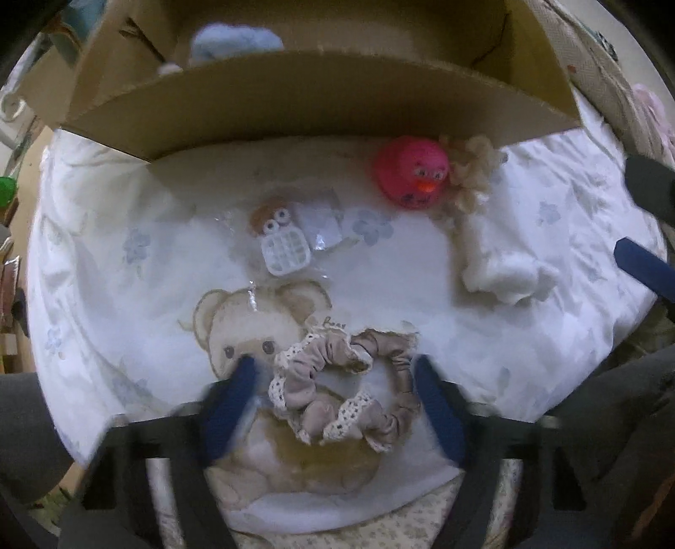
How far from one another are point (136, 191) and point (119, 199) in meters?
0.017

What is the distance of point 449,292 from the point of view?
13.9cm

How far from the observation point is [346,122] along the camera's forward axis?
0.131 m

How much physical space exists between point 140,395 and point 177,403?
0.027 metres

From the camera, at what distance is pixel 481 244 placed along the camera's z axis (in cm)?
12.8

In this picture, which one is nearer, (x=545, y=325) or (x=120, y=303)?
(x=120, y=303)

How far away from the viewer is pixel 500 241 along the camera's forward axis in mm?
149

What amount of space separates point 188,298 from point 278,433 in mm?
85

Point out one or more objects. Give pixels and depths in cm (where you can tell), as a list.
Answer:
- beige lace-trimmed scrunchie (344, 387)
- cream scrunchie (470, 168): 11.9 cm
- light blue sock (236, 41)
- pink rubber duck (411, 170): 12.1 cm
- cardboard box (320, 96): 9.7 cm

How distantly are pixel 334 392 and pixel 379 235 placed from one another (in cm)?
8.7

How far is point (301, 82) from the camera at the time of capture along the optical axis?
82mm

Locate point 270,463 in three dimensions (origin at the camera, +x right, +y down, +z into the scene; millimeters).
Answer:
(-34, 92, 112)

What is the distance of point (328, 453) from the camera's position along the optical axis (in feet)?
0.377

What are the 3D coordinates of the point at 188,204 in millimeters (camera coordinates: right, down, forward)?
(-86, -49, 131)

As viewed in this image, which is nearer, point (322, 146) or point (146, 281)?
point (146, 281)

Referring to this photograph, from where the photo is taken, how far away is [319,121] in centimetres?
12.8

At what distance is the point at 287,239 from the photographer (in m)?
0.125

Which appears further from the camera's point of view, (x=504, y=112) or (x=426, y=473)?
(x=426, y=473)
